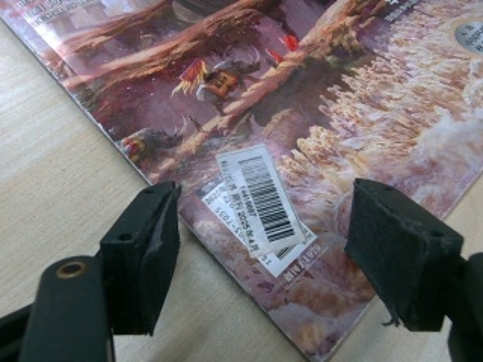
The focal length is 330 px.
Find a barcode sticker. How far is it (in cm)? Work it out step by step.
Position in the image: (269, 228)
Opposite edges: (233, 208), (285, 191)
Size in pixels = √((285 - 233)² + (208 - 191)²) = 55 px
Real size ≈ 1.9 cm
Depth = focal length × real size / size in pixels = 330 × 1.9 / 55 = 11.4 cm
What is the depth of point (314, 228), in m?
0.108
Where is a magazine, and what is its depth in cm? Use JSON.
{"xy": [260, 100], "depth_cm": 13.3}
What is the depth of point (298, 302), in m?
0.097
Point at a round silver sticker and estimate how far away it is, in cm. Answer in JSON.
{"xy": [480, 36], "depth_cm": 15.6}
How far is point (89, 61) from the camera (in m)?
0.141
